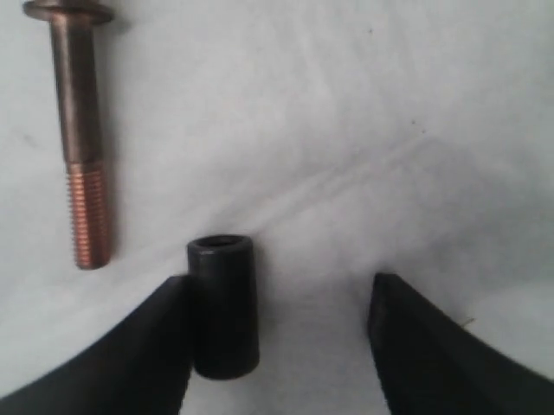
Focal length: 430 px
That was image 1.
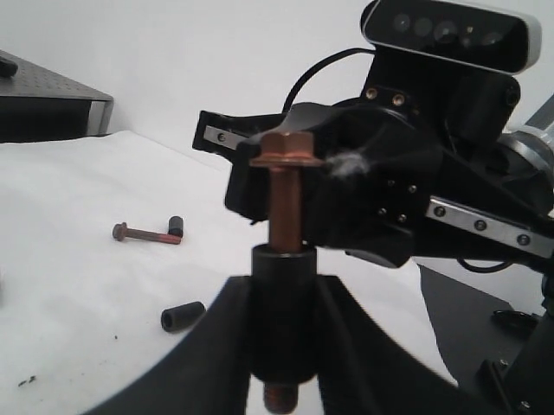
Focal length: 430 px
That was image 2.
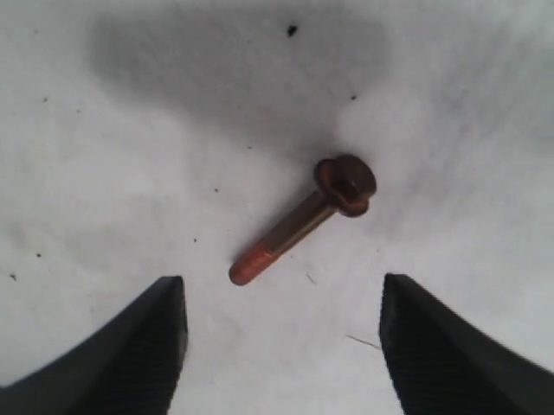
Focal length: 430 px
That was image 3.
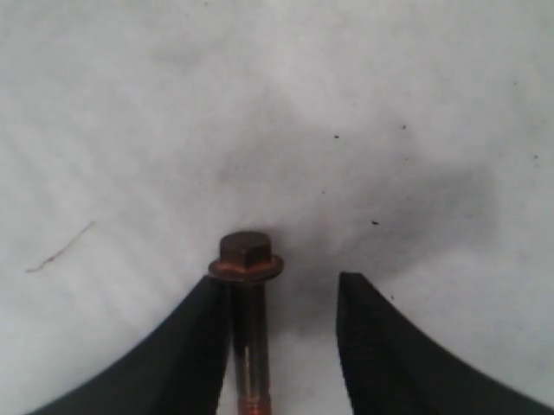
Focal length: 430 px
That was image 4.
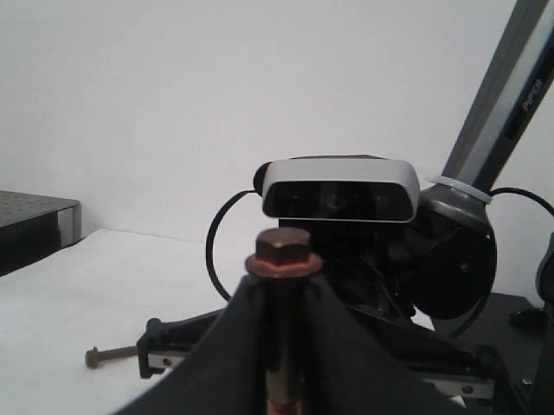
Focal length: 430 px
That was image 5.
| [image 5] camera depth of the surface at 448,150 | 0.708 m |
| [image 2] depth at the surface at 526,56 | 0.177 m |
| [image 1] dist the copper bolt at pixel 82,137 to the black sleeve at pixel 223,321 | 0.061 m |
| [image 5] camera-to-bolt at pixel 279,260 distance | 0.099 m |
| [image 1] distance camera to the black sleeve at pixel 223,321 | 0.110 m |
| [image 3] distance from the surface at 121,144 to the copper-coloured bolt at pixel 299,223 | 0.069 m |
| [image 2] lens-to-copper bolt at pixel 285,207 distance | 0.109 m |
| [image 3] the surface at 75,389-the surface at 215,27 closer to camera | the surface at 75,389 |
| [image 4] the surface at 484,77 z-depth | 0.134 m |
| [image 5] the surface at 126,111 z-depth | 0.799 m |
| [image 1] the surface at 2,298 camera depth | 0.128 m |
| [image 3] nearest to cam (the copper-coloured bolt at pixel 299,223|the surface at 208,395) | the copper-coloured bolt at pixel 299,223 |
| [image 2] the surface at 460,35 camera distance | 0.187 m |
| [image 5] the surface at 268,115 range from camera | 0.751 m |
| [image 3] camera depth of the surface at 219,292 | 0.184 m |
